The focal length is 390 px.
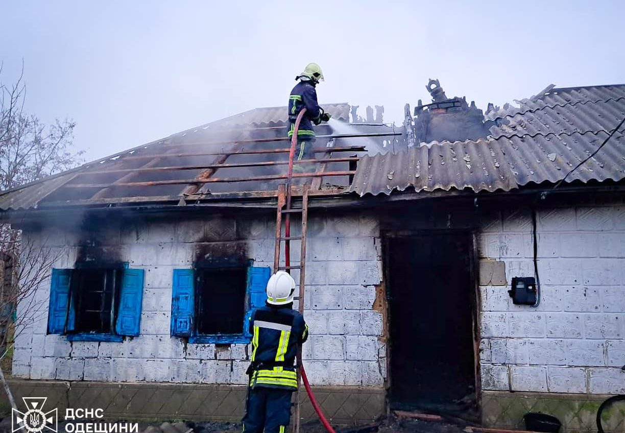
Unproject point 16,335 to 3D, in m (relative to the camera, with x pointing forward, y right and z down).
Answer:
(5.92, -4.51, 1.81)

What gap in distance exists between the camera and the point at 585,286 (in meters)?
4.87

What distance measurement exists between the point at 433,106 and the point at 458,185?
4.63 m

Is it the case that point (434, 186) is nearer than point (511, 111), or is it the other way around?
point (434, 186)

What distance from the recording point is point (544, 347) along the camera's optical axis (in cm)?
484

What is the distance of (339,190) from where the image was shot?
511 centimetres

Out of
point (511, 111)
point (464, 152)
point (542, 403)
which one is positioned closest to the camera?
point (542, 403)

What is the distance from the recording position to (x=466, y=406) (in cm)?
574

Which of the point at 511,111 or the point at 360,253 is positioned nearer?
the point at 360,253

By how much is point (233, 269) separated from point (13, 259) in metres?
3.36

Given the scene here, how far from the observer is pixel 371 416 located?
5055 millimetres

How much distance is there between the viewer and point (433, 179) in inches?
198

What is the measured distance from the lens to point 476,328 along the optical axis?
5.05 m

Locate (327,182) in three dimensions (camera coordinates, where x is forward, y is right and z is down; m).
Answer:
(6.09, 0.24, -0.53)

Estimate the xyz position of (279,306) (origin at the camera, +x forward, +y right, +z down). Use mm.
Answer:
(3705, -314, 859)

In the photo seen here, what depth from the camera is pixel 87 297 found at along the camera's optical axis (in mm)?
6121

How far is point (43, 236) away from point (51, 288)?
0.85 meters

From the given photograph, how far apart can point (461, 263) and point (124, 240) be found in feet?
20.9

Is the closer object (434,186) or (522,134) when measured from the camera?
(434,186)

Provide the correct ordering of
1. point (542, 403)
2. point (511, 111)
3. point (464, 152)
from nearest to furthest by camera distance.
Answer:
point (542, 403), point (464, 152), point (511, 111)

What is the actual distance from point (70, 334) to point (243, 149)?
418cm

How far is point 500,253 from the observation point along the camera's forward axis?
16.8 ft

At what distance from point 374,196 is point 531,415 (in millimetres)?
3196
